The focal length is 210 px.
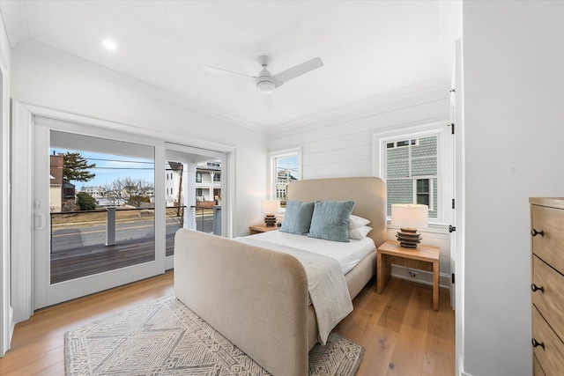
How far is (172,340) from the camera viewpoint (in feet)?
5.72

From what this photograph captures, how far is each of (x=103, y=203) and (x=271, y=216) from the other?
8.58 ft

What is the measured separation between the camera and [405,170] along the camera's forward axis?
3.13 meters

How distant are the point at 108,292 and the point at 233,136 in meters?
2.91

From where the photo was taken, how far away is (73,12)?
5.68ft

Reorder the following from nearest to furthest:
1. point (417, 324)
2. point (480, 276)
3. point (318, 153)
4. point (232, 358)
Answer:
point (480, 276) → point (232, 358) → point (417, 324) → point (318, 153)

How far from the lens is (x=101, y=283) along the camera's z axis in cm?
257

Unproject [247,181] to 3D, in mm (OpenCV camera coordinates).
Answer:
(-696, -123, 4270)

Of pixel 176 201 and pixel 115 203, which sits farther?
pixel 176 201

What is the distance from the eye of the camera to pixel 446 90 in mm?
2684

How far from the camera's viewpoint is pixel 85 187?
254cm

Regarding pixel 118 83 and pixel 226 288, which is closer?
pixel 226 288

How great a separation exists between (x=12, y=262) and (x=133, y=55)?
2.30 m

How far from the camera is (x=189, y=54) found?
221 centimetres

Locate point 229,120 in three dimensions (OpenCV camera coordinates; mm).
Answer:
(-961, -1244, 3914)

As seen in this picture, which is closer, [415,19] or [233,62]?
[415,19]

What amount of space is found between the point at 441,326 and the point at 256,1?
316cm

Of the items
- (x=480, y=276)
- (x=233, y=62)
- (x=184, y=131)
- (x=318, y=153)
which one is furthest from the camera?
(x=318, y=153)

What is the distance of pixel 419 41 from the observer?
2016 mm

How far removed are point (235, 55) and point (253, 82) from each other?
316mm

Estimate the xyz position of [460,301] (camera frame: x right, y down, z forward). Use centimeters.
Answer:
(117, 75, 140)

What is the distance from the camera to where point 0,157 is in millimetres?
1539

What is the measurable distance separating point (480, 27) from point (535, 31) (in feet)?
0.75
